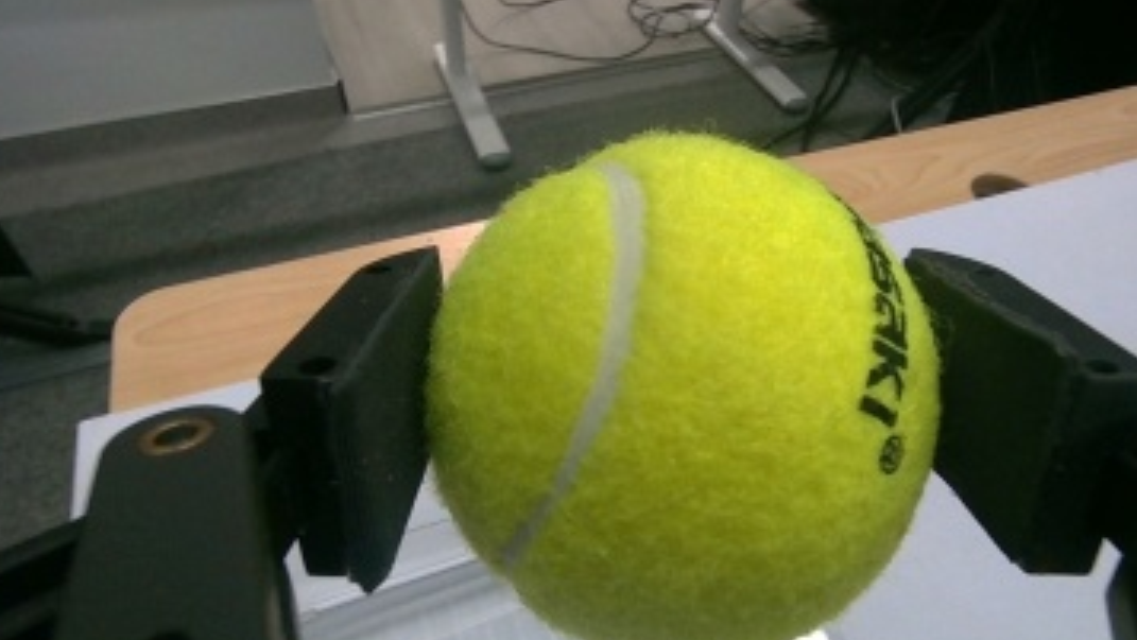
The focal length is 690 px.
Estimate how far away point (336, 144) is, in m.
1.577
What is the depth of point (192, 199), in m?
1.418
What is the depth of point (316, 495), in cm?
7.6
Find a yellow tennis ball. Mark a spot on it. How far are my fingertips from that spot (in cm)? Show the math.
Where the fingertips would meet: pixel (658, 327), depth ~ 10.8 cm
Yellow tennis ball: pixel (679, 390), depth ~ 5.9 cm
Ahead = object depth - fingertip depth = 5.9 - 10.8 = -4.9 cm
Right of the fingertips ~ 0.0 cm
Down from the fingertips ~ 0.7 cm
Distance = sqrt(ahead**2 + right**2 + down**2) = sqrt((-4.9)**2 + 0.0**2 + 0.7**2) = 4.9 cm
